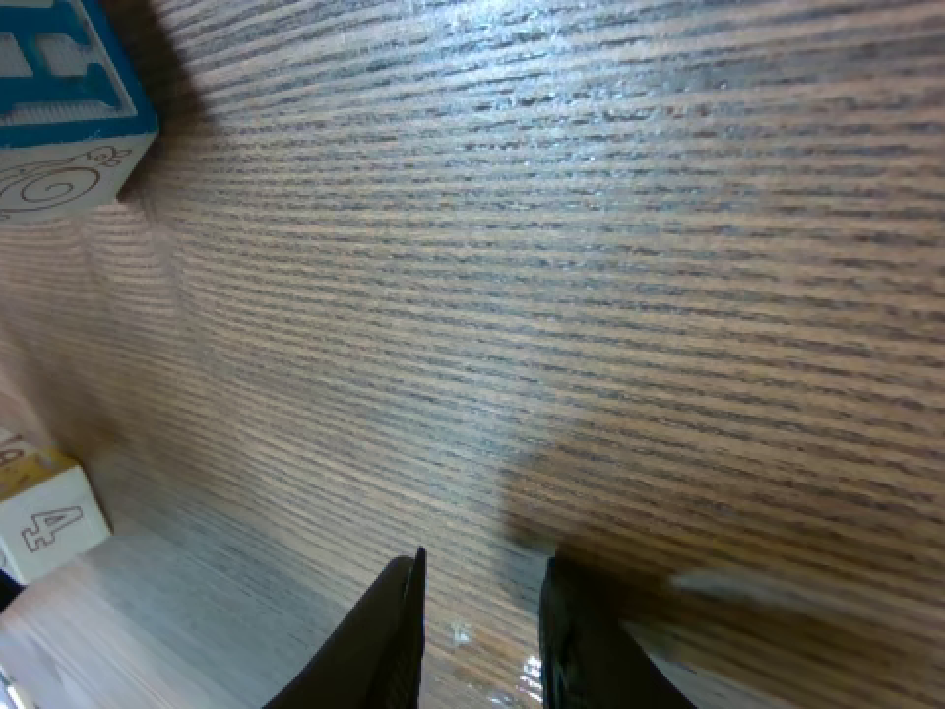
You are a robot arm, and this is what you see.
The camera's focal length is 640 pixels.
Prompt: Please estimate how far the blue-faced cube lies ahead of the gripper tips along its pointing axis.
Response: 2.8 cm or so.

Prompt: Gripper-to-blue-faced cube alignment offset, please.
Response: 7.1 cm left and 6.5 cm up should do it.

